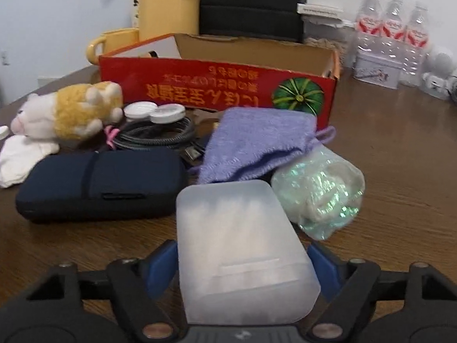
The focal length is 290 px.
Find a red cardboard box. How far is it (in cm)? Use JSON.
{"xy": [192, 71], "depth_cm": 33.0}
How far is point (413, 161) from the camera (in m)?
0.300
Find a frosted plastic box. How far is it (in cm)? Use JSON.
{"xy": [246, 270], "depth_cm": 10.9}
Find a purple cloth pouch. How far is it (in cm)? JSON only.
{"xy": [253, 141], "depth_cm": 24.0}
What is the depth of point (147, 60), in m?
0.336
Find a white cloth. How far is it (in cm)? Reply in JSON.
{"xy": [20, 154], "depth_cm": 25.0}
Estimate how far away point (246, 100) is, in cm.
33.3
